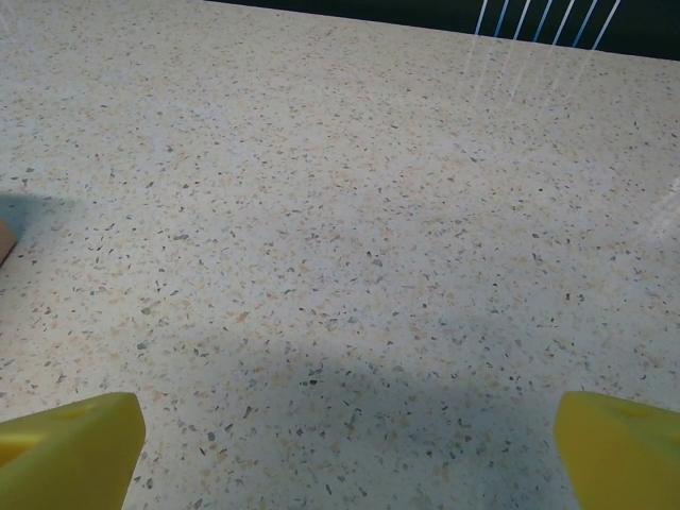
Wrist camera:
**Give me the difference in range between the surface at x=387, y=219 and the surface at x=313, y=434, the first being farther.**
7.1 centimeters

**Give me the difference in range between the surface at x=218, y=163 and the surface at x=113, y=407, the first being farther.**
16.7 centimeters

**Give me the difference in range between the surface at x=649, y=43 and the surface at x=324, y=266, the first being farther.**
17.1 centimeters

**Quick one: depth of the surface at x=145, y=86?**
29.8 centimeters

